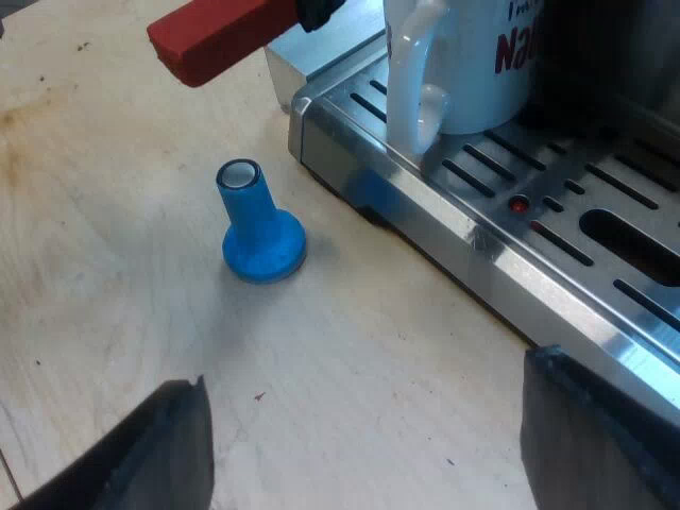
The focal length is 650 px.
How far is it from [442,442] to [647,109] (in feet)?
0.68

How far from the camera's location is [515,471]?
0.31 meters

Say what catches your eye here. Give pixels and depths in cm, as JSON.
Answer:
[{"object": "blue tamper", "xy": [261, 227], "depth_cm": 36.5}, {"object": "wooden table", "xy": [106, 267], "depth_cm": 40.9}]

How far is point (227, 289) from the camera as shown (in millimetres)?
388

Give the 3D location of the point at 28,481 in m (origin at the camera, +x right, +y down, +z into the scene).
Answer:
(-0.164, 0.110, 0.333)

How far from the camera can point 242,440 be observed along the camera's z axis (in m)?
0.33

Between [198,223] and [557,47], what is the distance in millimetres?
242

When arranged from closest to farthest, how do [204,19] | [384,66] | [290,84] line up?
[204,19]
[384,66]
[290,84]

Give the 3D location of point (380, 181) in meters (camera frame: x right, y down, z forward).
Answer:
(0.017, -0.047, 0.357)

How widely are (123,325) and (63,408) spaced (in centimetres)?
5.5

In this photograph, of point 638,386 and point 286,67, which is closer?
point 638,386

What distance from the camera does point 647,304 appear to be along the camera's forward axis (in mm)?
289

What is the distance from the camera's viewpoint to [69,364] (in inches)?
14.58

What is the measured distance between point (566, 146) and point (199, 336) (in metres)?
0.23

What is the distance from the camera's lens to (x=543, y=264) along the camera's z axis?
0.31 metres

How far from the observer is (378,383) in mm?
342

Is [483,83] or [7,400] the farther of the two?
[7,400]

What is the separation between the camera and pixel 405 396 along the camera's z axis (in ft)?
1.10
